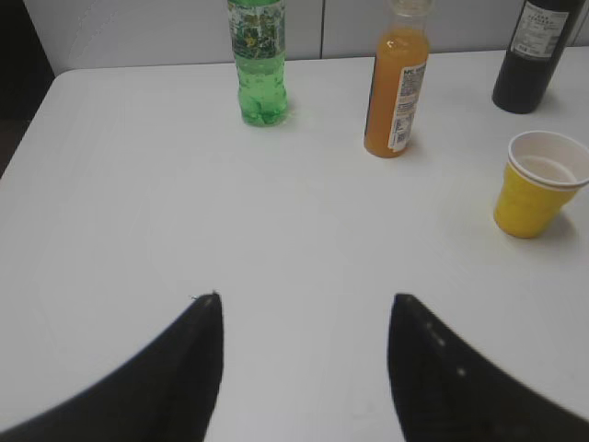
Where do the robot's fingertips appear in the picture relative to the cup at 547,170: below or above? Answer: below
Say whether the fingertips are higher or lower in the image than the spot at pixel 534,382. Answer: higher
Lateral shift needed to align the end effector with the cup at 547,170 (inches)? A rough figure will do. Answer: 9 inches right
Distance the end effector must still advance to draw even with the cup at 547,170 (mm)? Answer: 297 millimeters
